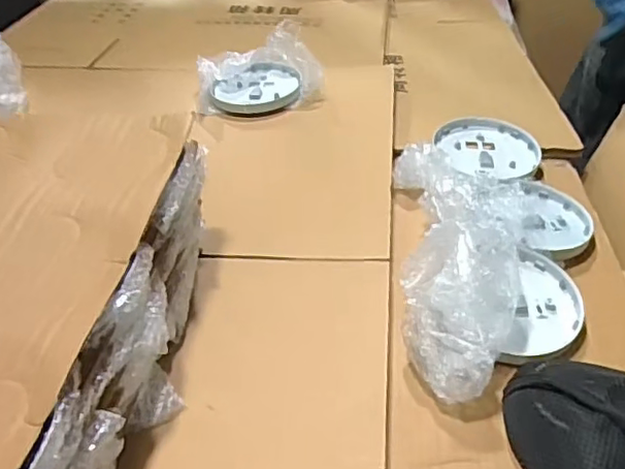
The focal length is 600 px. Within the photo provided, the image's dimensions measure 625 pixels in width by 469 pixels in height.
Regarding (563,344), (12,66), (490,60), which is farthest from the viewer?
(490,60)

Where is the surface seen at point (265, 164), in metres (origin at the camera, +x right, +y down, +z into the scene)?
(-0.060, -0.089, 0.767)

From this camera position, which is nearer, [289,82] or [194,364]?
[194,364]

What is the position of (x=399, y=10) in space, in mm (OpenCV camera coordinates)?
(178, -457, 1234)

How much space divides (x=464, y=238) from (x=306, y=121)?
0.382 meters

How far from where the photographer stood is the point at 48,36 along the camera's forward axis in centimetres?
103.9

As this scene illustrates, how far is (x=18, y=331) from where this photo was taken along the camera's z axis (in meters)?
0.382

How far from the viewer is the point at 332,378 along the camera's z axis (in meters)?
0.528

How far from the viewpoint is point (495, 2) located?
1250 millimetres

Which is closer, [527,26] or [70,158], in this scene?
[70,158]

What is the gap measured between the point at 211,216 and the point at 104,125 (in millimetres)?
164

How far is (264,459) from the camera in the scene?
46.2 cm

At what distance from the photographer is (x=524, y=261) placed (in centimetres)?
61.4

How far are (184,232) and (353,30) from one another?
0.686 m

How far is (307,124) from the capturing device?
82.4cm

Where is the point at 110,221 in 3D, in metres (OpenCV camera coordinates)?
(-0.155, -0.010, 0.463)

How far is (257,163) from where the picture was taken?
0.768m

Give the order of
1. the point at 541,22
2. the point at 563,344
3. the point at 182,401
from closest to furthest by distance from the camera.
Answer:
1. the point at 182,401
2. the point at 563,344
3. the point at 541,22

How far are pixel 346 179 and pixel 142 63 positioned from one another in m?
0.472

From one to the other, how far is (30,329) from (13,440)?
0.270 ft

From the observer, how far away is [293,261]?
641 millimetres

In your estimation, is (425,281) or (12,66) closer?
(425,281)

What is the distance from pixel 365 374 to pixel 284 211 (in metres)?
0.246
